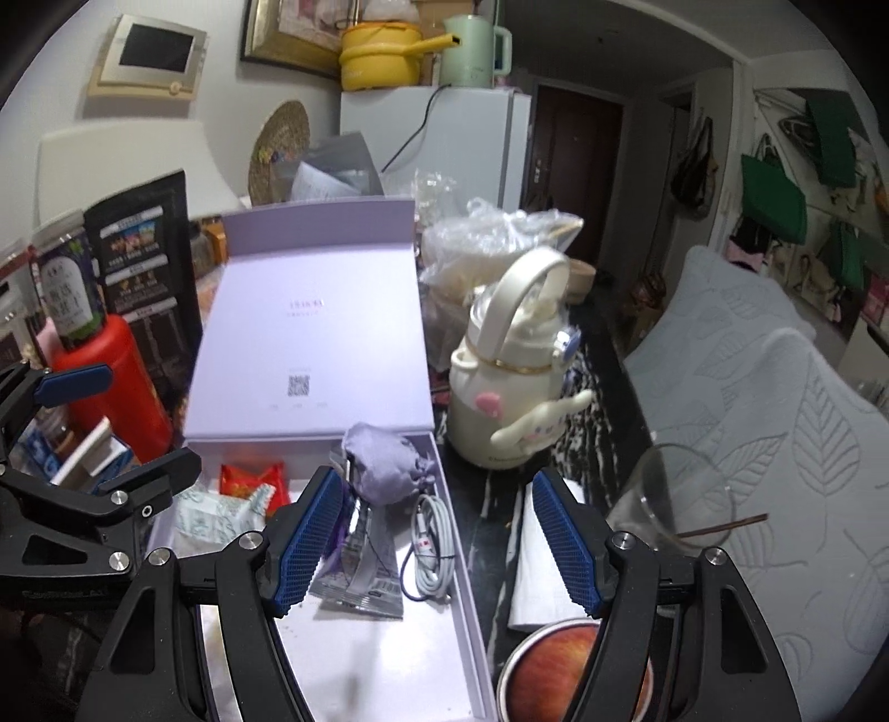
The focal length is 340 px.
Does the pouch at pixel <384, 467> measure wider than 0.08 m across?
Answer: No.
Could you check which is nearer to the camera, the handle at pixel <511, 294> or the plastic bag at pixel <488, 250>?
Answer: Looks like the handle.
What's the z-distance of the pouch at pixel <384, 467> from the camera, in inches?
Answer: The camera is 8.6 in from the pouch at pixel <384, 467>.
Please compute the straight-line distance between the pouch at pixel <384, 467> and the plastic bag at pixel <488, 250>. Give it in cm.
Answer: Close to 23.1 cm.
